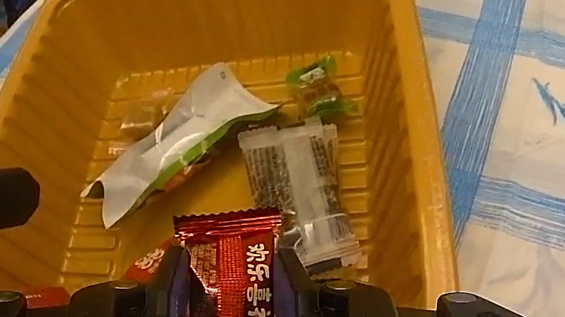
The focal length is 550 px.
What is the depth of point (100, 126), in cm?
32.9
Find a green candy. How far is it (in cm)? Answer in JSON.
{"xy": [319, 90], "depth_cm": 28.4}
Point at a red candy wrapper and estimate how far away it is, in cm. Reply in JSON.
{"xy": [231, 291], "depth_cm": 13.5}
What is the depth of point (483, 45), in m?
0.293
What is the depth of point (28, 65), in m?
0.288
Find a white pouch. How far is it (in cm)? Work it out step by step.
Location: (174, 143)
Edge pixels: (101, 188), (245, 88)
Size in the image = √((245 - 101)² + (188 - 88)²) = 175 px
True size ≈ 9.5 cm
Depth = focal length × true size / size in the image = 550 × 9.5 / 175 = 29.9 cm
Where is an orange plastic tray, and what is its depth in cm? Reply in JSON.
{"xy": [97, 33], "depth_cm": 33.7}
